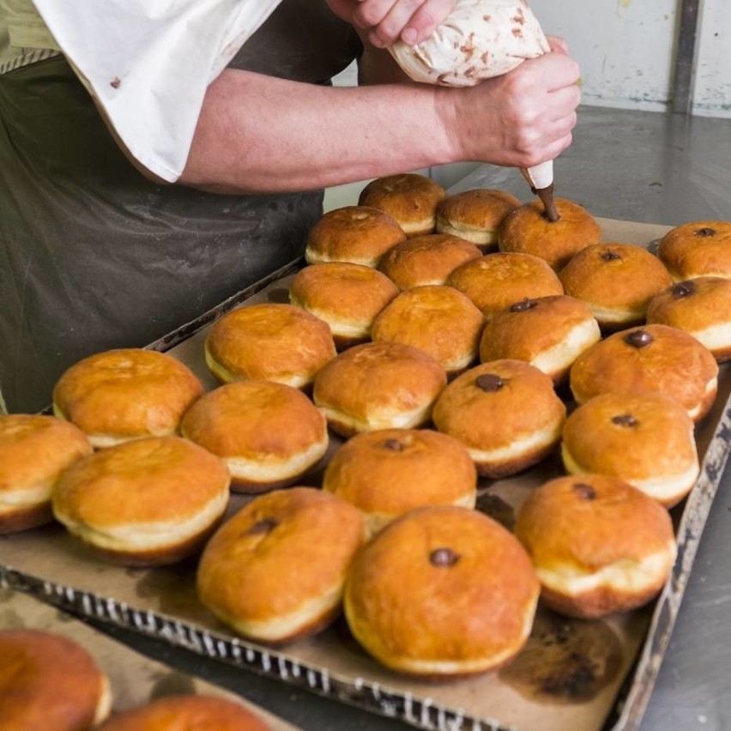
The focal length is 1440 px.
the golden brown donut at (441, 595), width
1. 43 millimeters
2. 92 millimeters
2.
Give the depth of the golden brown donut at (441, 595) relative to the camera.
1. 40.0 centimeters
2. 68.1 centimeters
2.
